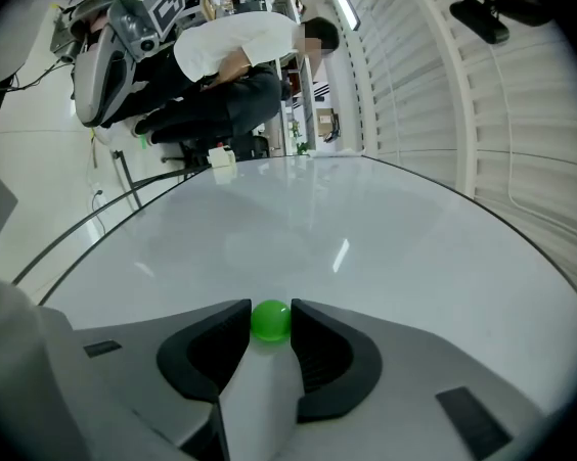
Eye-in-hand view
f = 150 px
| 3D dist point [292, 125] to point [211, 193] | 229.7 cm. |
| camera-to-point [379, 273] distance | 15.8 cm. |
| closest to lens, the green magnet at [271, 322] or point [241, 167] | The green magnet at [271, 322]. |
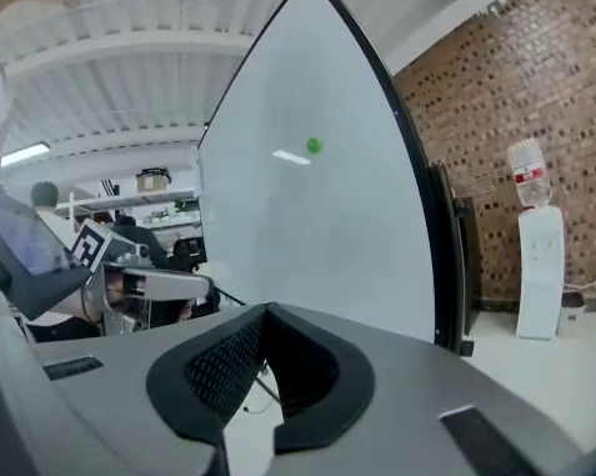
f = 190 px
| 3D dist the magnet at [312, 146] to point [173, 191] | 267.7 cm. |
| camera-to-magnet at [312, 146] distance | 37.2 cm. |
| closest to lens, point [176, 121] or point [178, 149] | Point [176, 121]. |
